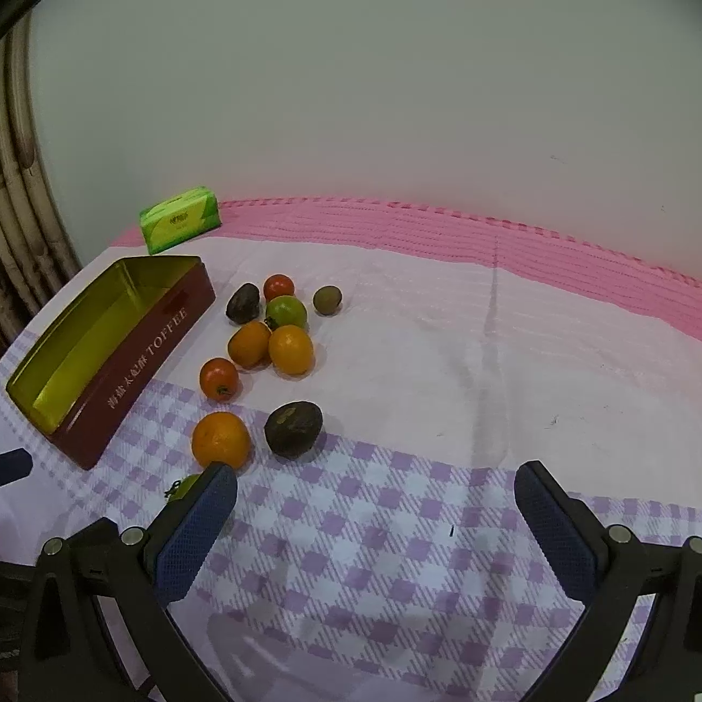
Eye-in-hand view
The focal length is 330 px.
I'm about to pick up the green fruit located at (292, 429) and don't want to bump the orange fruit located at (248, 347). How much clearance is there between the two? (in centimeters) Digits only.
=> 5.7
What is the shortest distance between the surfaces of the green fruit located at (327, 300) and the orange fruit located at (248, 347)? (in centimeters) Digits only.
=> 5.5
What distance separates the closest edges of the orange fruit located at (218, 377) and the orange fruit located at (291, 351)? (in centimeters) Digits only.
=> 2.8
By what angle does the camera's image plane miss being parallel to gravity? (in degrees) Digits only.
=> 46
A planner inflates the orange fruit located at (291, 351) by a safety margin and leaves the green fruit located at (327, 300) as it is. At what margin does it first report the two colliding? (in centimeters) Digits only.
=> 4.8
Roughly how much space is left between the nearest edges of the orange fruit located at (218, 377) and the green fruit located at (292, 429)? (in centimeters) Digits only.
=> 4.5
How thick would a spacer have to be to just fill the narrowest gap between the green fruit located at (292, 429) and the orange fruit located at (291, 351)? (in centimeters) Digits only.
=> 3.9
